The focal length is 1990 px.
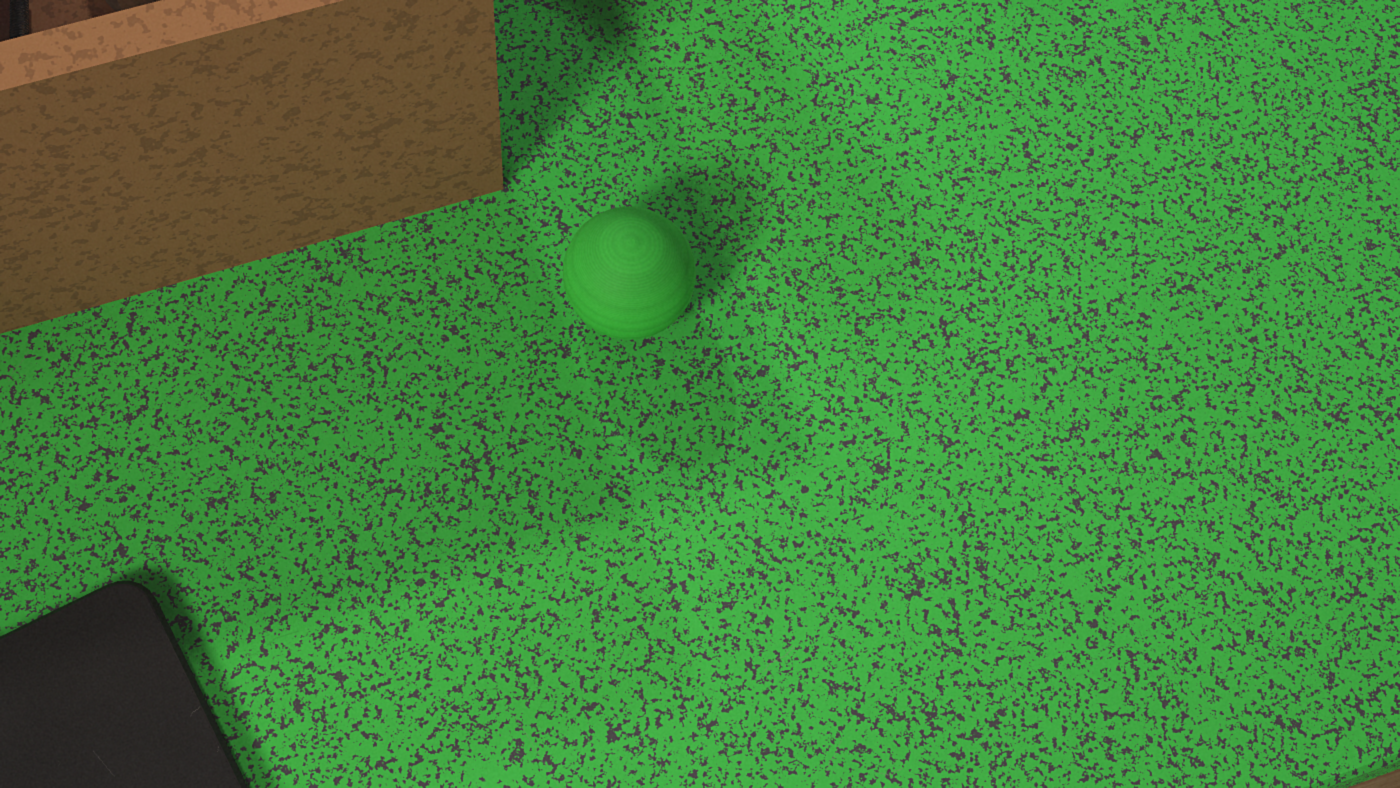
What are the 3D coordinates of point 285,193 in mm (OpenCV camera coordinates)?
(-121, -59, 582)

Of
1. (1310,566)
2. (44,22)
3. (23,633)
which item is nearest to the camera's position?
(23,633)

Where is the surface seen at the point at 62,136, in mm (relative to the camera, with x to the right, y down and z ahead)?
(-166, -67, 518)

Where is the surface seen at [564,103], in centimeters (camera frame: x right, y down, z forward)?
(-4.4, -9.4, 64.0)

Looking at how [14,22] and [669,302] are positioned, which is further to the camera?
[14,22]

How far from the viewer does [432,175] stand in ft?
1.977

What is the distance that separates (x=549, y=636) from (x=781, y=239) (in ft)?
0.485

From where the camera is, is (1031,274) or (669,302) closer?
(669,302)

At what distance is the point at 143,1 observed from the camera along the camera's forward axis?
0.616m

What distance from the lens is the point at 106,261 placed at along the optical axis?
58.0 cm

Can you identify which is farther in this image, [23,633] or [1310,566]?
[1310,566]

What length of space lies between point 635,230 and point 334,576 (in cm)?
13.2

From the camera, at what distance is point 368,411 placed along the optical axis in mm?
593

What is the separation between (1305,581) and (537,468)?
0.230m

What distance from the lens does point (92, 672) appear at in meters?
0.548

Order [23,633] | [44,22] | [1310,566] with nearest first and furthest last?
[23,633] → [1310,566] → [44,22]

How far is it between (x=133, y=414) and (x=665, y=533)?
0.161 m

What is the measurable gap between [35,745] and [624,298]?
0.204 meters

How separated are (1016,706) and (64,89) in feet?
1.012

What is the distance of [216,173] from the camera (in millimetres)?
559

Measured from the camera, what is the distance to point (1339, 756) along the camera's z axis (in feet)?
1.869

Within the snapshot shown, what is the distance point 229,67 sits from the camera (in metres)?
0.517

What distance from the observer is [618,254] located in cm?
57.5
